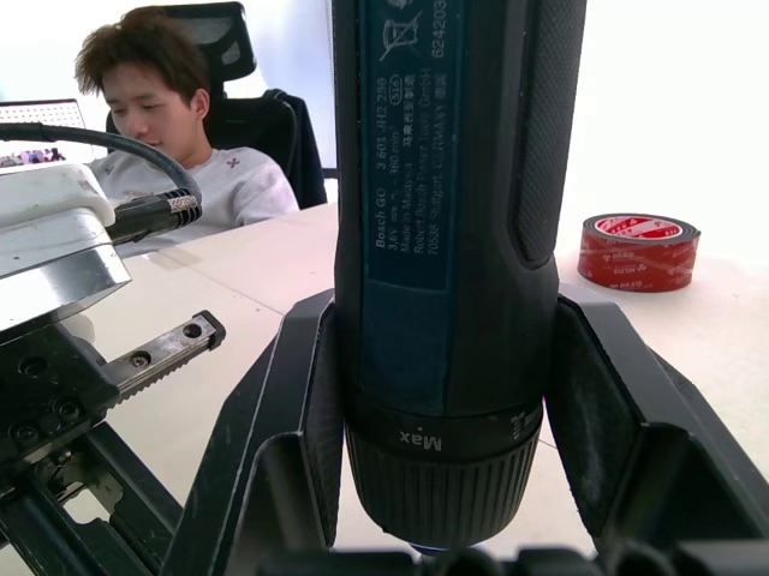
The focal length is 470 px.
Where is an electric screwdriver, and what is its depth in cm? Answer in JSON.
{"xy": [458, 89], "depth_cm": 5.9}
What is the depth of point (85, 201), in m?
0.099
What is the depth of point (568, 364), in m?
0.074
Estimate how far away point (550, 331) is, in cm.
7.6
